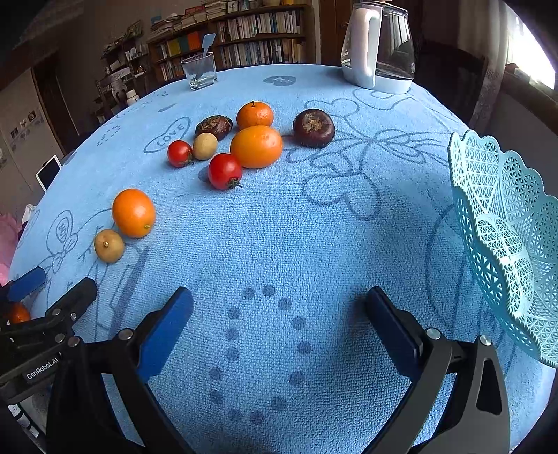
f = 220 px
Q: The surface at x=201, y=239 vs the surface at x=247, y=64: is the first one farther from the camera?
A: no
Q: I'd like the distance from the camera to the surface at x=395, y=109. Report lengths in millimetres. Roughly is fine.
A: Its depth is about 243mm.
Q: So how far is the surface at x=395, y=109 from the surface at x=203, y=237, in millimetres? Roughly is fine.
A: approx 305mm
Q: How much farther from the camera is the surface at x=227, y=68 than the surface at x=203, y=237, in millimetres? Roughly is fine.
A: That's about 1345mm.
Q: How far into the scene is the surface at x=203, y=313, counting from the camera, in millimetres? Roughly is fine.
A: It's about 111mm away.
Q: Please tell me the depth of the surface at x=262, y=351 as seen from the camera. Report lengths in millimetres. Roughly is fine.
A: It's about 95mm away.
Q: Report the point-to-point distance between the surface at x=262, y=351 and the surface at x=227, y=68. Report lengths in millimetres. Roughly is fine.
A: It comes to 2085mm.
